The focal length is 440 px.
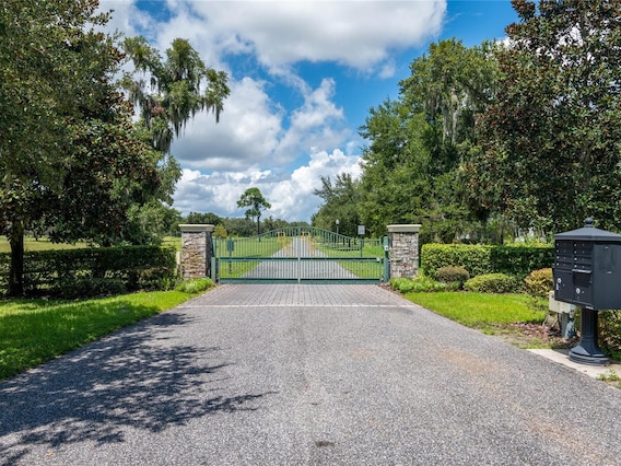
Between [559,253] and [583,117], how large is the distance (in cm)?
670

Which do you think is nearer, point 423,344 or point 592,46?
point 423,344

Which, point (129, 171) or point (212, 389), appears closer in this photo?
point (212, 389)

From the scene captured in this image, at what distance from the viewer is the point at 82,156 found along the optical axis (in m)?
10.9

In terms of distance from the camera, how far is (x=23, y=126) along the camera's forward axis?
216 inches

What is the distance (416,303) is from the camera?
10.3 m

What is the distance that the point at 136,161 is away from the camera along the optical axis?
1152 centimetres

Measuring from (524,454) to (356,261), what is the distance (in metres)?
11.4

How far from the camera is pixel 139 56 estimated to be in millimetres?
20395

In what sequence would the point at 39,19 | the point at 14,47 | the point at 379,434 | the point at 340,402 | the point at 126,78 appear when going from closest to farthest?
the point at 379,434
the point at 340,402
the point at 14,47
the point at 39,19
the point at 126,78

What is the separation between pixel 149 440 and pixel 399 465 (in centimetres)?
178

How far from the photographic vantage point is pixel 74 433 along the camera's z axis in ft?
10.8

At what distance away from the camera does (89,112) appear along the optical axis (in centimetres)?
1166

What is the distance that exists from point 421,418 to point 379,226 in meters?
24.1

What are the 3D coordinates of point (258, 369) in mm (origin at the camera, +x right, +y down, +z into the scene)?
(-589, 1540, 4928)

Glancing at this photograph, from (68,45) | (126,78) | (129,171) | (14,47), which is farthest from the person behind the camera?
(126,78)

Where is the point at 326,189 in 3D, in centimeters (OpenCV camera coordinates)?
(169, -465, 4712)

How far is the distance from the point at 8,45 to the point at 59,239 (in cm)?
820

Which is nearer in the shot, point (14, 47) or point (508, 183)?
point (14, 47)

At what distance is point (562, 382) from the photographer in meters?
4.58

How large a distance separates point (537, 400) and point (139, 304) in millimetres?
8007

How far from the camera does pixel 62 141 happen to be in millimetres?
7440

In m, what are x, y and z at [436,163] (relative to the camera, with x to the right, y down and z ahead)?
(6.92, -3.81, 24.17)
